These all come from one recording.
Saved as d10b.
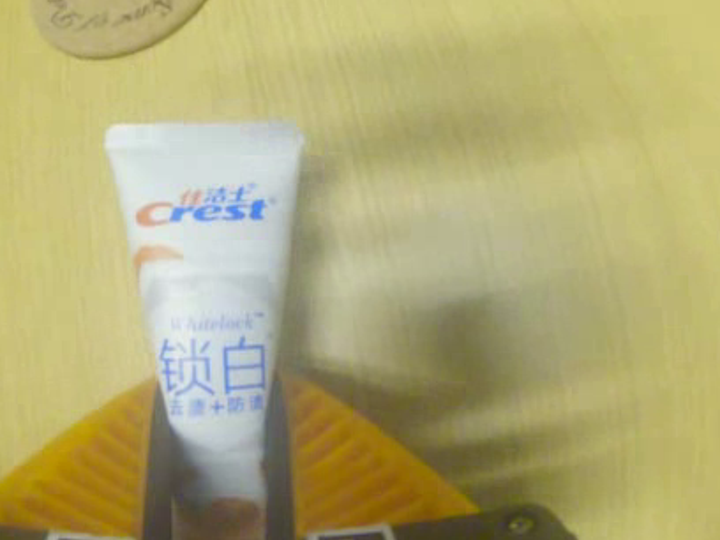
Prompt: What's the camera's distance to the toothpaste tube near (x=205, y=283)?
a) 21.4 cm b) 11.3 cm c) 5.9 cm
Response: b) 11.3 cm

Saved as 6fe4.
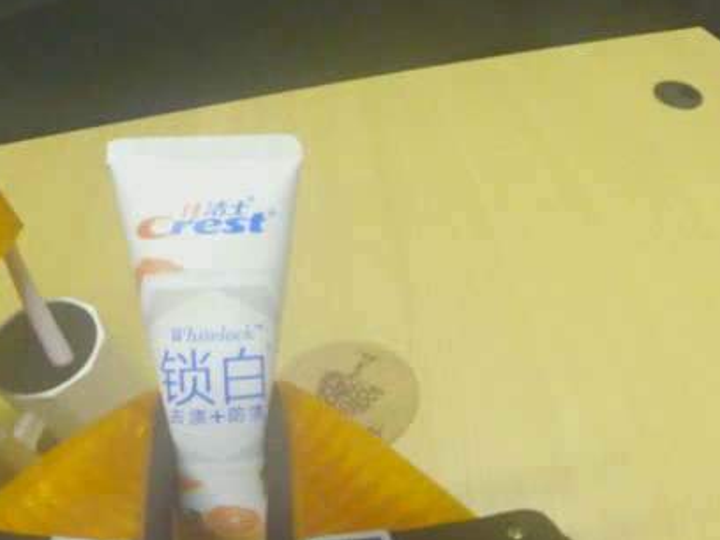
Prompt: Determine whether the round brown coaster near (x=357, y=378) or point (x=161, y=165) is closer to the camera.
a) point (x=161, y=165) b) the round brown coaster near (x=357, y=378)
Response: a) point (x=161, y=165)

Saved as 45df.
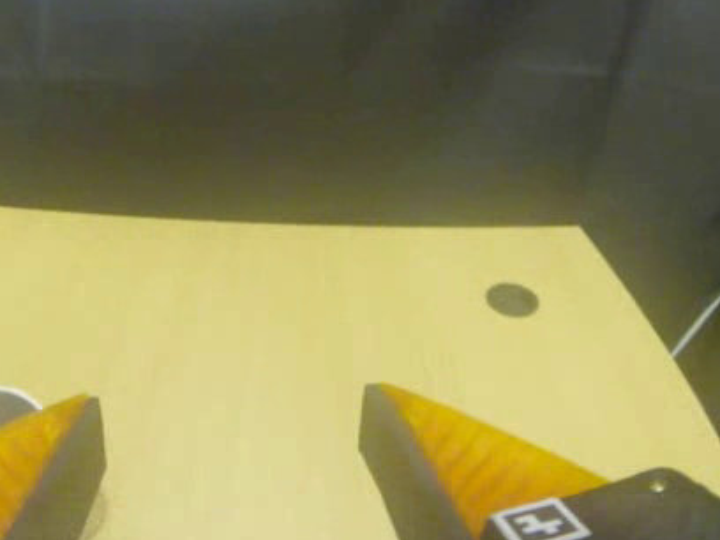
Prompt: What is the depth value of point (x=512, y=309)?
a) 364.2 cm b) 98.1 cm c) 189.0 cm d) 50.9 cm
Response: d) 50.9 cm

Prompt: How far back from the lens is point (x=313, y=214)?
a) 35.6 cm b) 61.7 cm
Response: b) 61.7 cm

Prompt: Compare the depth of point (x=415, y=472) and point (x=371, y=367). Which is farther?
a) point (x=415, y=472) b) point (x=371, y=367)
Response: b) point (x=371, y=367)

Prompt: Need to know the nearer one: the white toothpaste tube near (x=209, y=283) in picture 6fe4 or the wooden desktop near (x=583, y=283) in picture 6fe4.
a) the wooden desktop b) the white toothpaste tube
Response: b) the white toothpaste tube

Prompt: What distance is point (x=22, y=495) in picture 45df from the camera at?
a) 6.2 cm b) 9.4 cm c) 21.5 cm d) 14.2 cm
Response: b) 9.4 cm

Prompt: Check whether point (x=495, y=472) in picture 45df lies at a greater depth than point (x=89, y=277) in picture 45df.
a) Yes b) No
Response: b) No

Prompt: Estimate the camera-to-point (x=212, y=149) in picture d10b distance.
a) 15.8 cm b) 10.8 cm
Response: b) 10.8 cm

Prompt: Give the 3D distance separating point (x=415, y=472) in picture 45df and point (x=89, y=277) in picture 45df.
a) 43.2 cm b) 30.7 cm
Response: a) 43.2 cm

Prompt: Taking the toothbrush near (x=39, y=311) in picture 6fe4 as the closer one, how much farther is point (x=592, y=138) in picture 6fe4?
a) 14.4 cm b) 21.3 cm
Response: b) 21.3 cm

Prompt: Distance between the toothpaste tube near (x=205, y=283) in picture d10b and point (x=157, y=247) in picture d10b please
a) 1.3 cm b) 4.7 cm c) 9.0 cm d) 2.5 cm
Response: a) 1.3 cm

